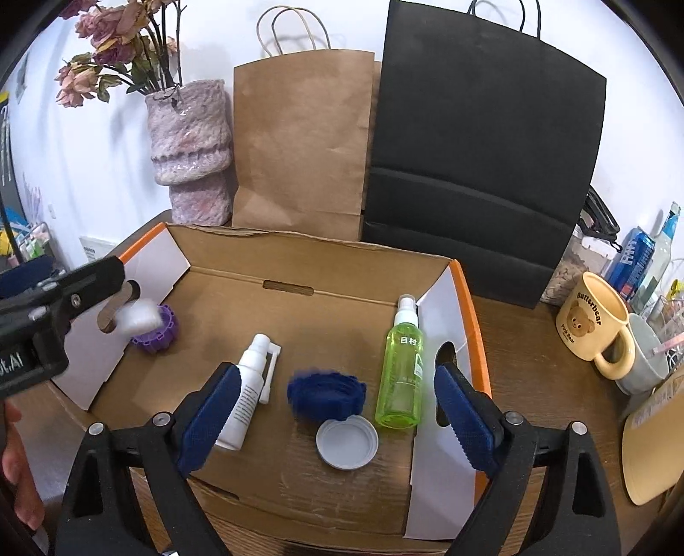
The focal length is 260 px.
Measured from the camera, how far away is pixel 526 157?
0.619ft

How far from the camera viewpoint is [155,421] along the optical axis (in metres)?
0.06

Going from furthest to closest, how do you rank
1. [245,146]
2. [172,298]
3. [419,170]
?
[245,146] → [172,298] → [419,170]

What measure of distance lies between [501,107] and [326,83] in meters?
0.20

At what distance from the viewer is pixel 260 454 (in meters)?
0.15

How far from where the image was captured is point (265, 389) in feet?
0.59

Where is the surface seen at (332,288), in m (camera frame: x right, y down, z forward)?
(-0.006, -0.001, 0.276)

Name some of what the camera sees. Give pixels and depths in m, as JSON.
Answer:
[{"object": "blue cap", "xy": [327, 396], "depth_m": 0.161}, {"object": "table", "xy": [526, 342], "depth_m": 0.241}, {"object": "white lid", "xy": [347, 443], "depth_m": 0.154}]

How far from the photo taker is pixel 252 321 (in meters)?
0.25

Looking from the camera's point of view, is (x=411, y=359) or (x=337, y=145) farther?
(x=337, y=145)

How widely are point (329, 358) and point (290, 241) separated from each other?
0.379 feet

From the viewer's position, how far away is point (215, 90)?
0.25 metres

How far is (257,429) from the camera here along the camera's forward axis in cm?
16.8

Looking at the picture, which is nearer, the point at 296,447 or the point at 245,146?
the point at 296,447

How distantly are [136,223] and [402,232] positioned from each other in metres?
0.69

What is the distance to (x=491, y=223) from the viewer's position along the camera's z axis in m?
0.24

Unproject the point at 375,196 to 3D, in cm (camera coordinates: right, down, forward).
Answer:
(4.0, -10.0, 26.5)

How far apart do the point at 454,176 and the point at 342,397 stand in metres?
0.23
